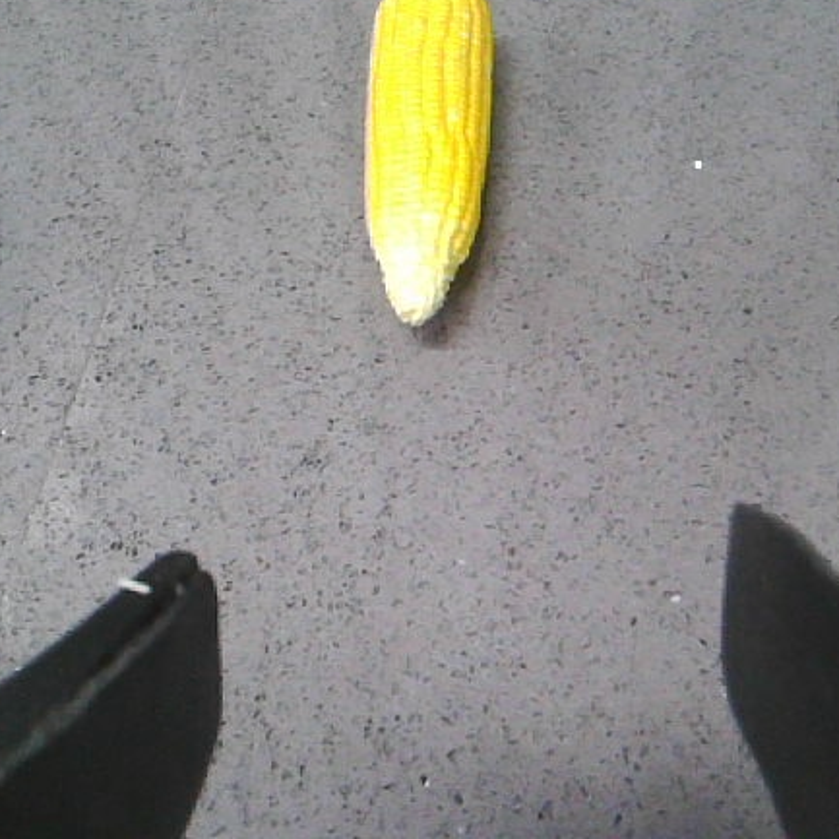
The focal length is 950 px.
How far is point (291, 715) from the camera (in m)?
0.265
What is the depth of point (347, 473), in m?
0.311
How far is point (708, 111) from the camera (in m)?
0.426
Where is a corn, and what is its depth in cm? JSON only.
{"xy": [433, 49], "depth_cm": 37.6}
